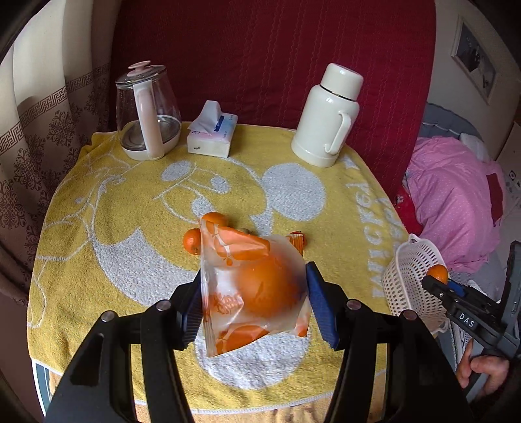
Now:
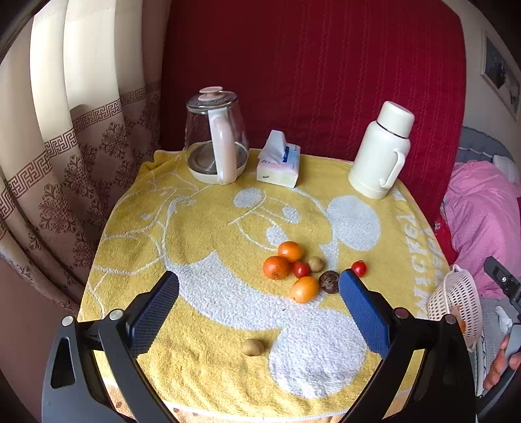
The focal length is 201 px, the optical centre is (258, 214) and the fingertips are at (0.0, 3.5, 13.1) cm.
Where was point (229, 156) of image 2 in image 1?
[151, 128]
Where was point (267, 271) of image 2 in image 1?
[186, 245]
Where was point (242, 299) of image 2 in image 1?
[164, 278]
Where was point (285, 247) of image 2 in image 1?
[207, 218]
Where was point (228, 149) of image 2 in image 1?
[150, 120]
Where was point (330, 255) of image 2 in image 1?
[263, 227]
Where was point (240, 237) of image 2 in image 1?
[164, 211]
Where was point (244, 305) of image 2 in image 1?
[166, 284]
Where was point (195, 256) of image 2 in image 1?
[120, 235]
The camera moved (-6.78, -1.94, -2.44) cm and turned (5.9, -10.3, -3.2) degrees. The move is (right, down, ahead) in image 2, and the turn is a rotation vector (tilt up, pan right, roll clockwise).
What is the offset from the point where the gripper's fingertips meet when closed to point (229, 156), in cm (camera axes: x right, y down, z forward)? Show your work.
Match in image 1: (151, 128)
Lens distortion: too large to triangulate
Estimated depth ≈ 34.8 cm
Right of the camera ≈ -5.3 cm
Down from the camera ≈ -10.5 cm
Offset = (right, down, depth) − fingertips = (-5.3, -10.5, 34.8) − (0.0, 3.5, 13.1) = (-5.3, -14.0, 21.7) cm
Would closing now pinch that exact spot? no
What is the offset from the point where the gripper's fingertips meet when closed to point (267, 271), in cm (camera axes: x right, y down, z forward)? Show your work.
Match in image 1: (186, 245)
Lens distortion: too large to triangulate
Estimated depth ≈ 29.4 cm
Right of the camera ≈ 1.3 cm
Down from the camera ≈ 8.5 cm
Offset = (right, down, depth) − fingertips = (1.3, 8.5, 29.4) − (0.0, 3.5, 13.1) = (1.3, 5.0, 16.3) cm
Would closing now pinch that exact spot? no
